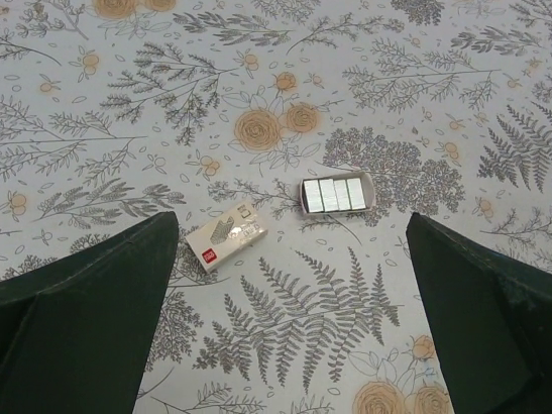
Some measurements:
Camera distance of the box at (238,227) (centimetres)? Digits only.

29.4

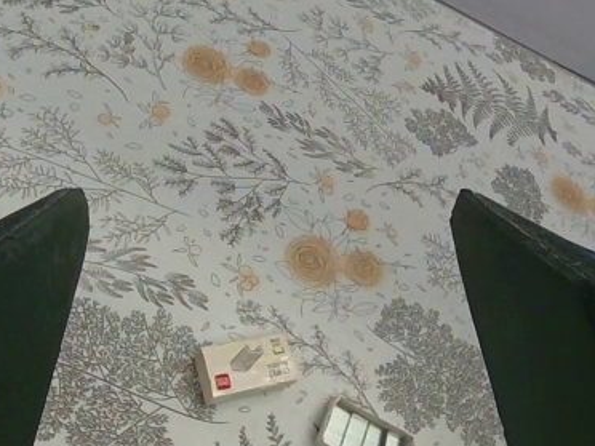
Camera distance of the small beige-white box at (255,365) (centimetres)? Digits only.

36.8

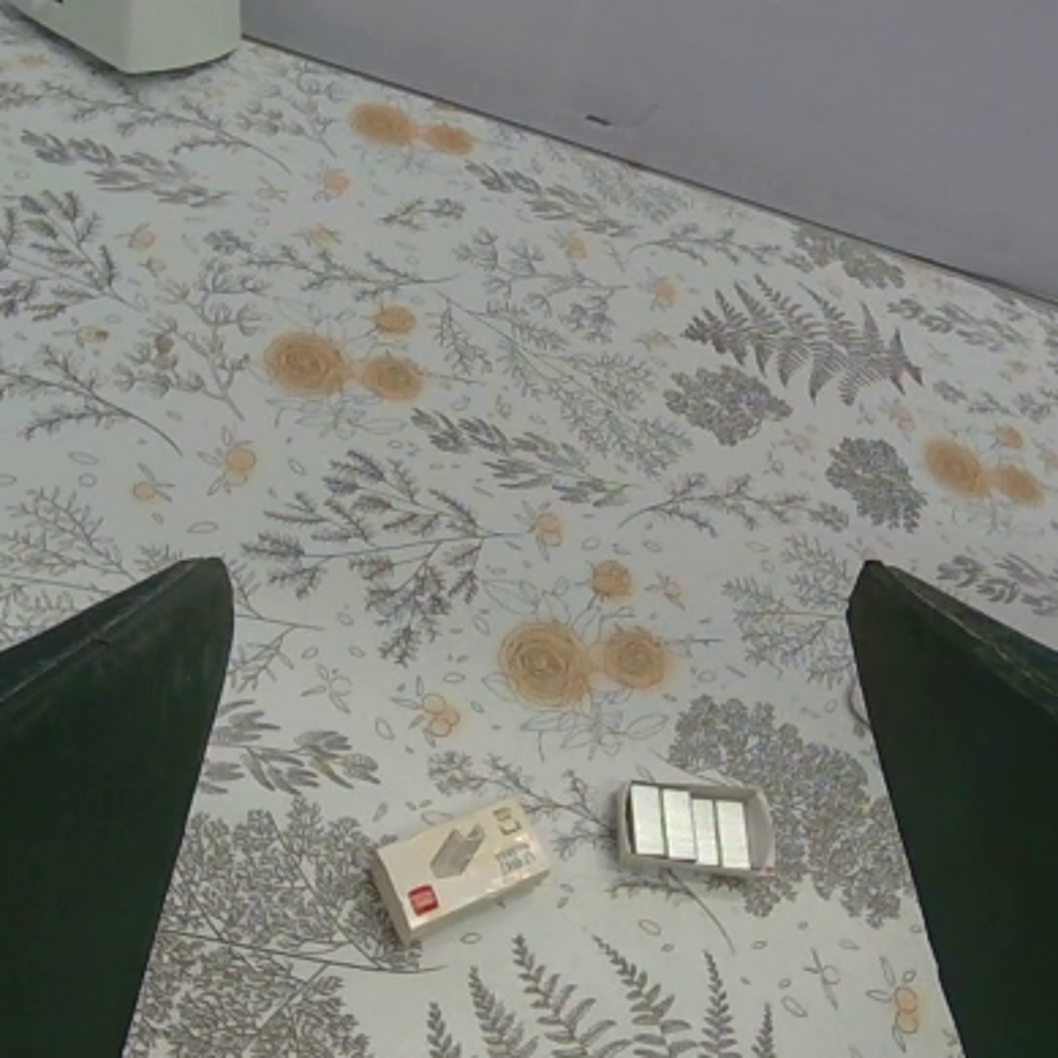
Camera distance of the box at (469,860) (centimetres)? Digits only.

36.5

